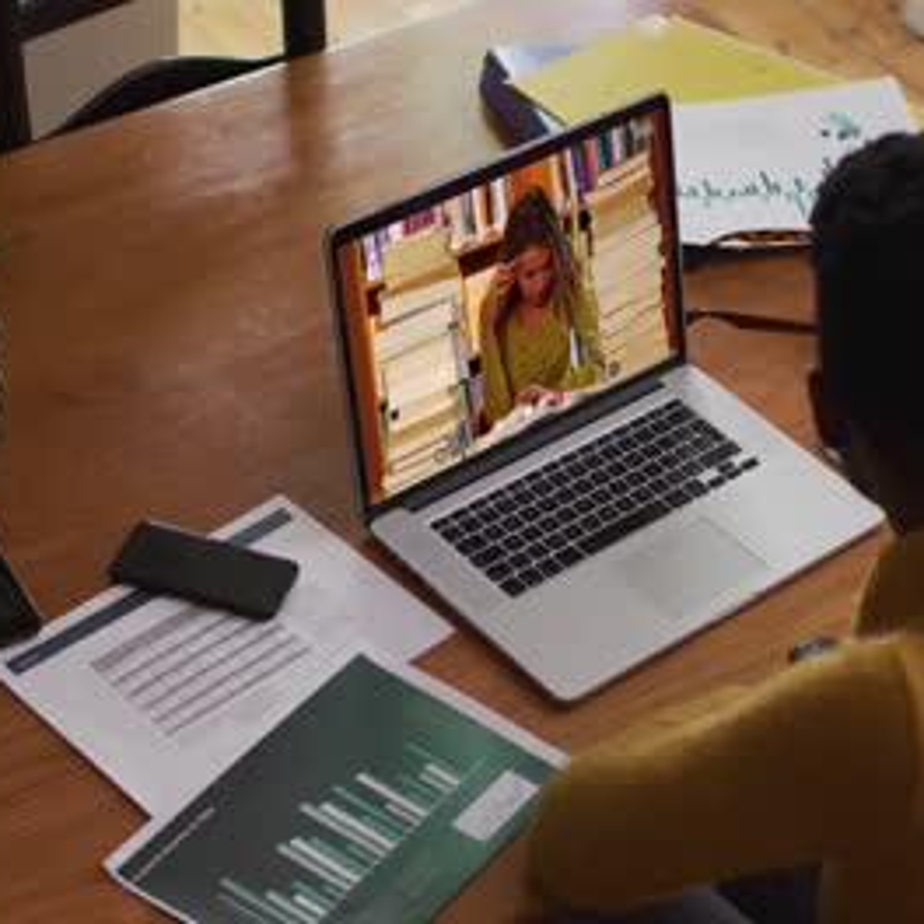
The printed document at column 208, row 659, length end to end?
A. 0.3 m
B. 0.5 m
A. 0.3 m
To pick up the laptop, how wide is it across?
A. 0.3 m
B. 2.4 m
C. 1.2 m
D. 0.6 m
A. 0.3 m
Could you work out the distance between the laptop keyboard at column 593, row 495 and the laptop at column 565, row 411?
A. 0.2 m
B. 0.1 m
B. 0.1 m
